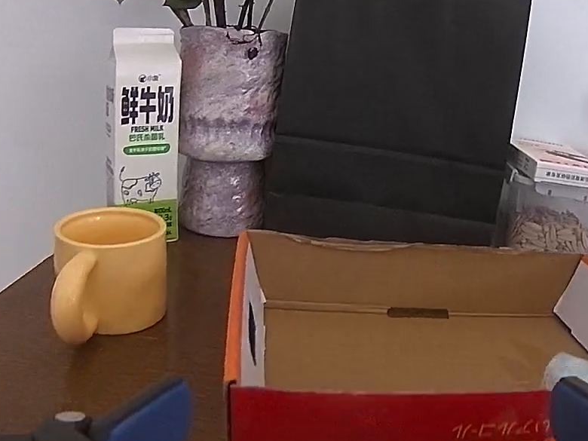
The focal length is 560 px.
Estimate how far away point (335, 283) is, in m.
0.493
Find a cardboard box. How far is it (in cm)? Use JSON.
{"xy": [389, 360], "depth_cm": 43.6}
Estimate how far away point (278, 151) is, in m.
0.610
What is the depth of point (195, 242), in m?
0.617
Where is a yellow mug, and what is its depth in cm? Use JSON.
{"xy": [108, 255], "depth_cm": 38.2}
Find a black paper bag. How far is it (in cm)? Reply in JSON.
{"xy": [402, 75], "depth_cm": 58.0}
